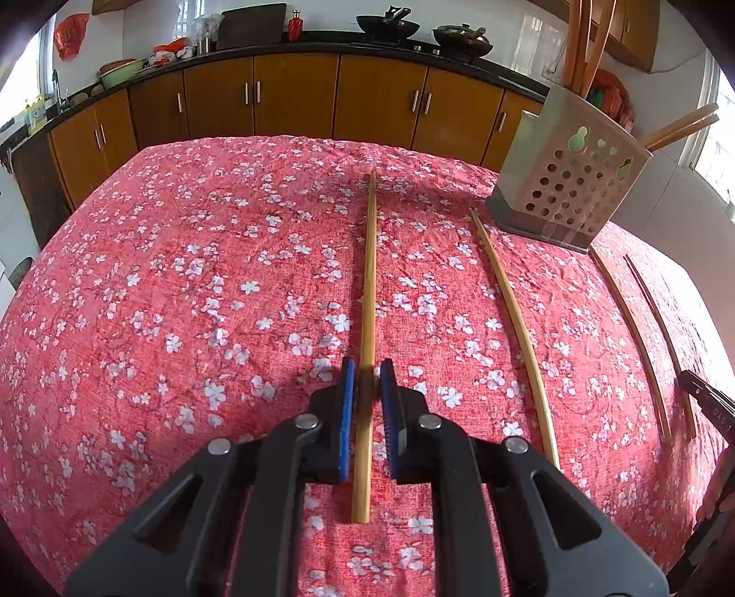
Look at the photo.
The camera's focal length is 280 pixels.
How much more distant than the perforated utensil holder at (570, 183) is the point at (310, 100)? A rough figure will do.
84 cm
distance from camera to the point at (399, 351)? A rough figure will do.
14 cm
Find the distance between the red flowered tablecloth at (183, 299) and the camera. A rough figure will do.
14 cm
Roughly how far is the perforated utensil holder at (570, 183) from the red flowered tablecloth at (183, 299) in the actual scene? A rough figure will do.
31 cm
Between the point at (341, 463) and the point at (592, 169), what's closest to the camera?
the point at (341, 463)
Depth of the bamboo chopstick at (368, 285) from the viewer? A rough figure will do.
16 cm
